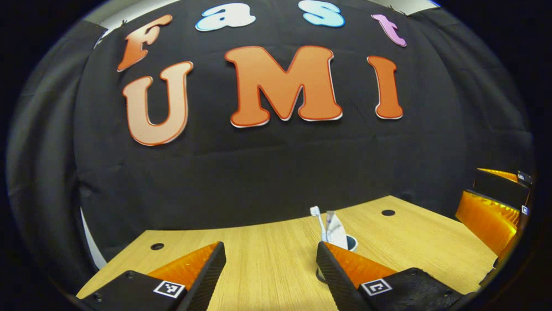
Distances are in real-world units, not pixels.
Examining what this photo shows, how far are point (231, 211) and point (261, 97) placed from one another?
1.614ft

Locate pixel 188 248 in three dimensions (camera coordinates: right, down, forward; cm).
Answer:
(-31.3, 37.5, 49.5)

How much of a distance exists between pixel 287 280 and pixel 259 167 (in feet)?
1.394

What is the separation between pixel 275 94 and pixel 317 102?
0.514 ft

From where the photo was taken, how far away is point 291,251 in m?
0.459

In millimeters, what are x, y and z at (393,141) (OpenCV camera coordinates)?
(542, -83, 683)

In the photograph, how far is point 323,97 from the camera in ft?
1.980

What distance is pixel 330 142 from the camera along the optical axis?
0.646m

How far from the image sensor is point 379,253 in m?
0.350

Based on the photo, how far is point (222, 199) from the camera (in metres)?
0.626

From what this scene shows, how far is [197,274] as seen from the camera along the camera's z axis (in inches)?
3.17

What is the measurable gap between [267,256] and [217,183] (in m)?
0.338

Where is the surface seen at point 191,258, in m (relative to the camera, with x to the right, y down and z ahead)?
(-0.063, 0.086, 0.100)

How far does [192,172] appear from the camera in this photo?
1.945 ft

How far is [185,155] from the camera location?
1.899 feet

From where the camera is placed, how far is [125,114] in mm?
498

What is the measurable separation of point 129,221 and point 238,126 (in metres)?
0.734

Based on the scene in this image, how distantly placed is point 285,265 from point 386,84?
2.875 ft
